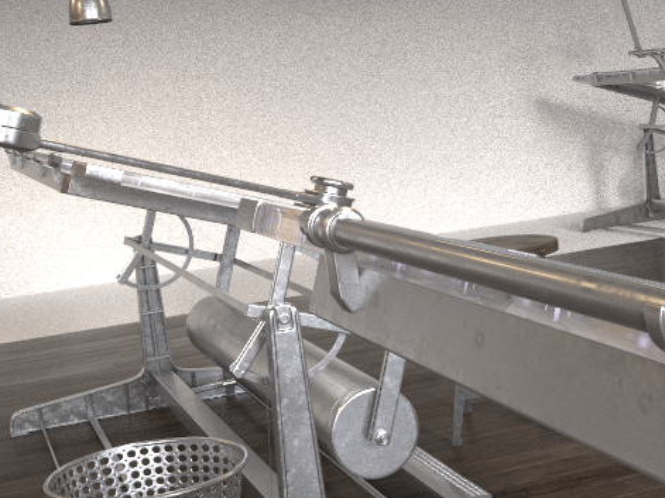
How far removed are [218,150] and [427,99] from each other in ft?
4.55

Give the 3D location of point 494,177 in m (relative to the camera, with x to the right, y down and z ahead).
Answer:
(1.06, -0.47, 8.10)

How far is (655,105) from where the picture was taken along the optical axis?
7305mm

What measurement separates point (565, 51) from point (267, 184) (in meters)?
2.20

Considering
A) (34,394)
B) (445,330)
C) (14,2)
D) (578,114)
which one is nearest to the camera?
(445,330)

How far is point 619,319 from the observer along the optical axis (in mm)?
420

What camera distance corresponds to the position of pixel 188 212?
2456 millimetres

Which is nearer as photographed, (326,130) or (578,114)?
(326,130)

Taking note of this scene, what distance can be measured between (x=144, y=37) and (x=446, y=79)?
1.93 metres

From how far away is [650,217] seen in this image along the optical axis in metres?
7.46

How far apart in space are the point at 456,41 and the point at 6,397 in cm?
429

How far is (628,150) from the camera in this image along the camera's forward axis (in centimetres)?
838

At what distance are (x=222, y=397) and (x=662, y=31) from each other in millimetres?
5276

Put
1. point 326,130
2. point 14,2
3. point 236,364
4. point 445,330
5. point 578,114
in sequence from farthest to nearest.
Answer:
point 578,114 → point 326,130 → point 14,2 → point 236,364 → point 445,330

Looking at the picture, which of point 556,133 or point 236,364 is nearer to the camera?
point 236,364

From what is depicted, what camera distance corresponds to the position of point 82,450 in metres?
3.77

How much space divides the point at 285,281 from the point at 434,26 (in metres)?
5.60

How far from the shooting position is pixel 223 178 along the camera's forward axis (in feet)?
8.02

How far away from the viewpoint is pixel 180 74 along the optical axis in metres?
7.42

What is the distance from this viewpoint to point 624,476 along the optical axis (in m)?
2.99

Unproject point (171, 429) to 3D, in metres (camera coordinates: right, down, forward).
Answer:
(-0.50, 0.56, 3.90)

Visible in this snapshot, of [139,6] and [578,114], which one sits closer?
[139,6]

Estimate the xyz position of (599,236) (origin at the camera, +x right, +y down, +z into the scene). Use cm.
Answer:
(152, -7, 708)
